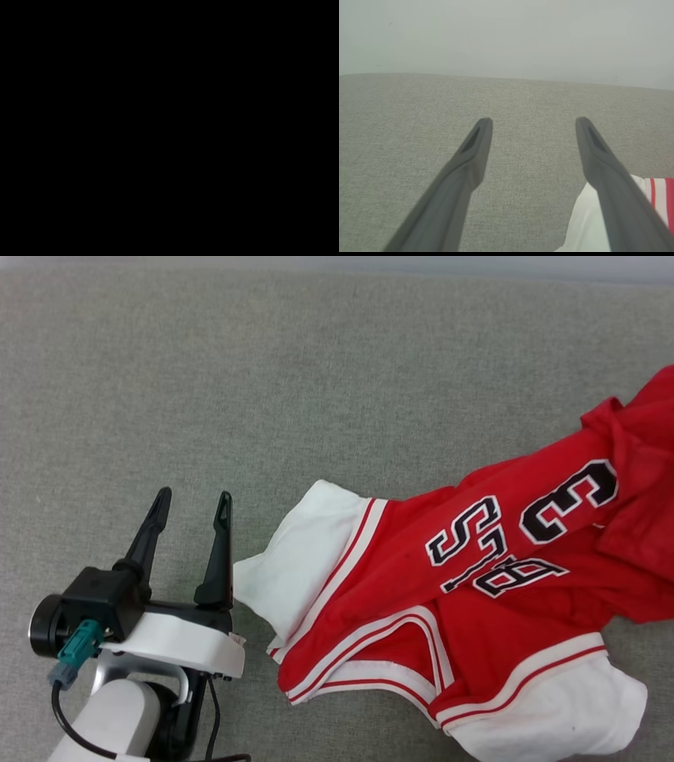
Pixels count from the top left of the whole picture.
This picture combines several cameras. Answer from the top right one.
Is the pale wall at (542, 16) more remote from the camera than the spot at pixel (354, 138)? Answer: Yes.
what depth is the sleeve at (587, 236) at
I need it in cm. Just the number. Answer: 16.7
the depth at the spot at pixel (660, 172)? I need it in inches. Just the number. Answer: 8.3
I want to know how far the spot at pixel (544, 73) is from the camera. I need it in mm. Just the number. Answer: 556
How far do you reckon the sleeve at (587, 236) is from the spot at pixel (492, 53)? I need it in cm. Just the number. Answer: 47.1
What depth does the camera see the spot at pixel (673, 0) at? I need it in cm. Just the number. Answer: 40.7
